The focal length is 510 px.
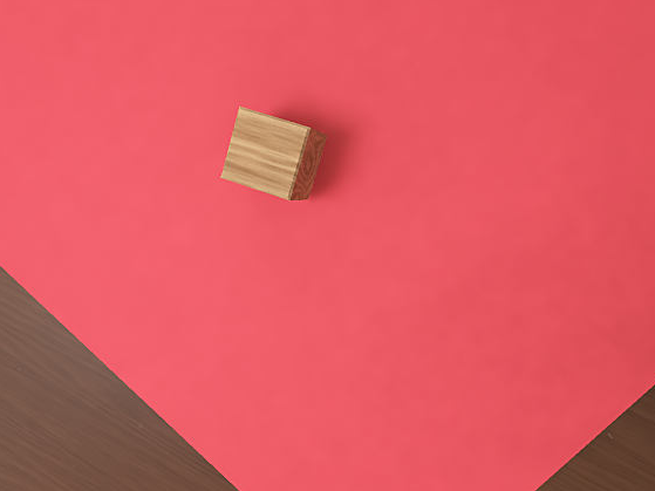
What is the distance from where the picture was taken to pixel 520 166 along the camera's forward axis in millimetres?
203

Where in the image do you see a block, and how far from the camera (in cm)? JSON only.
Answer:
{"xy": [273, 155], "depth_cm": 19.6}

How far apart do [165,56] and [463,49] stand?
131 millimetres

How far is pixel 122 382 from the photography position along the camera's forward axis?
0.258m

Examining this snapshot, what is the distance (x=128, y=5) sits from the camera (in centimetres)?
23.5

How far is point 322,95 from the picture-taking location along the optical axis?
0.716 ft

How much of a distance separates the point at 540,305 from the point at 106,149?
0.210 meters

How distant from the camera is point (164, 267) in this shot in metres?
0.244

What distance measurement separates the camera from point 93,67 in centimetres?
24.2

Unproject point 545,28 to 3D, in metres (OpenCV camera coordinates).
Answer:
(0.084, -0.083, 0.196)

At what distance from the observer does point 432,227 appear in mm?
213

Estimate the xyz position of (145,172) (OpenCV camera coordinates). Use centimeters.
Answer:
(-8.6, -3.4, 24.1)

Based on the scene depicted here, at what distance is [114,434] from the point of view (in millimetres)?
263
